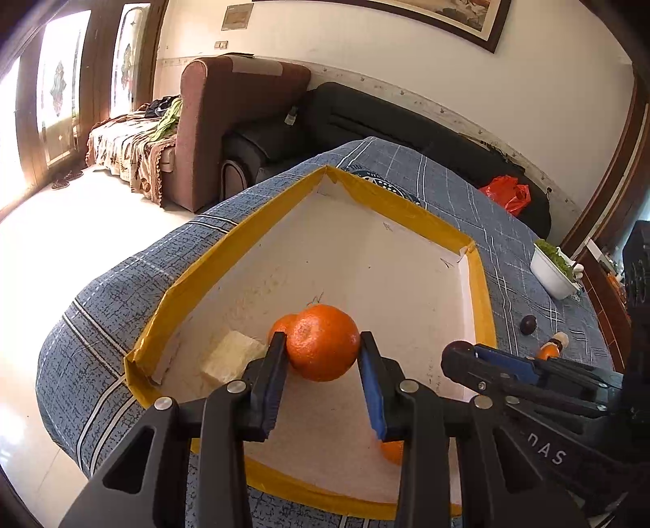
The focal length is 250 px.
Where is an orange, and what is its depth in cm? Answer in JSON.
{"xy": [323, 347], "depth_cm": 10.1}
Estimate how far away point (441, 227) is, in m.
0.305
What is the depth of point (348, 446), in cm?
12.9
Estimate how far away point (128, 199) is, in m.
1.286
